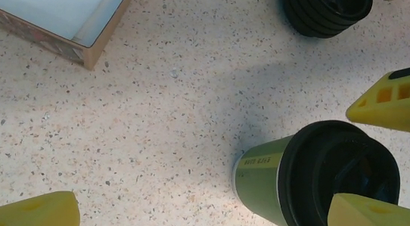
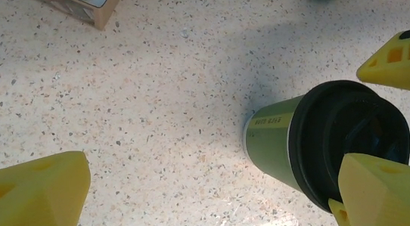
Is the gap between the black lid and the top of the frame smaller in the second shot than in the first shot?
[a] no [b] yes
b
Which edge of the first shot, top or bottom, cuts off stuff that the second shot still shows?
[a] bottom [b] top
a
